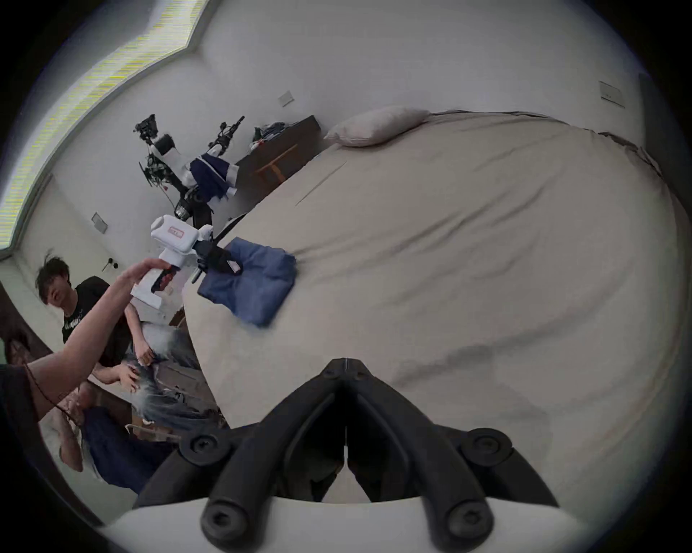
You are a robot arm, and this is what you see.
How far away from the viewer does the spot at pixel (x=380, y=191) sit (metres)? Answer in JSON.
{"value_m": 0.489}
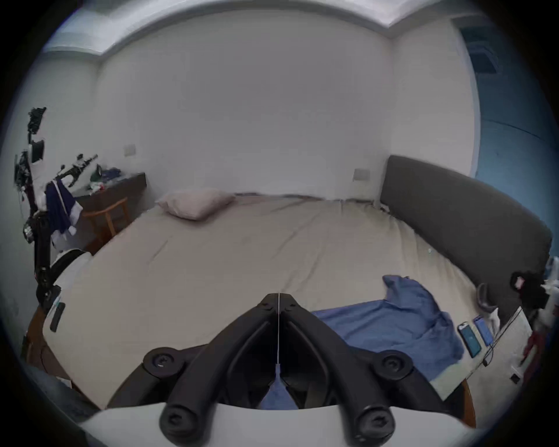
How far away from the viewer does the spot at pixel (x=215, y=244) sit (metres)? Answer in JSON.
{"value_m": 0.693}
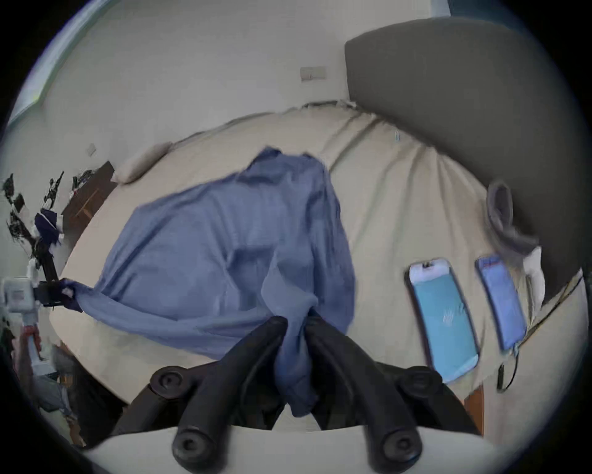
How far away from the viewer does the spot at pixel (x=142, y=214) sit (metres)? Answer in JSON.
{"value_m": 0.434}
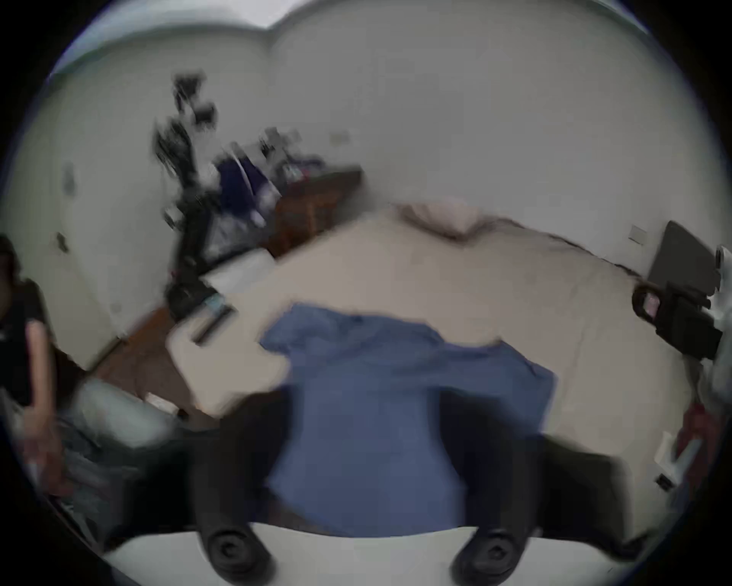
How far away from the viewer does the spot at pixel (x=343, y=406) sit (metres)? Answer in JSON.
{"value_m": 0.305}
